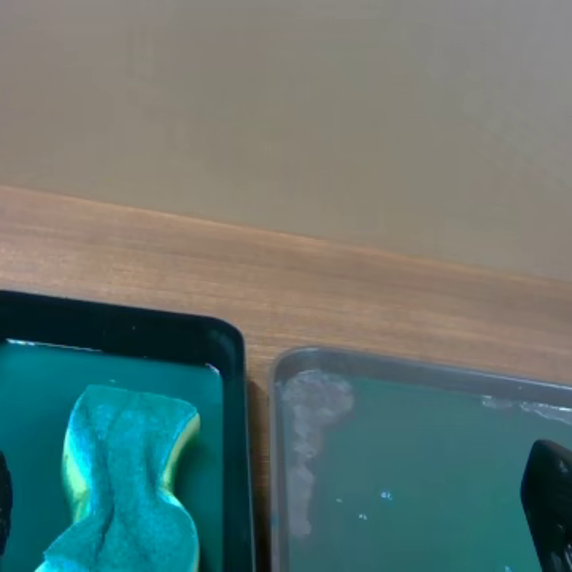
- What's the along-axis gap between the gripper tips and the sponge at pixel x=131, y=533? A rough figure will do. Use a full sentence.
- For the fingertips to be even with the sponge at pixel x=131, y=533, the arm must advance 8 cm.
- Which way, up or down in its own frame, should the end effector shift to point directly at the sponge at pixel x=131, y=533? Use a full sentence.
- In the gripper frame, pointing straight at the sponge at pixel x=131, y=533 requires the gripper to move down.
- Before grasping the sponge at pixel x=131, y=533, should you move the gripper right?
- No
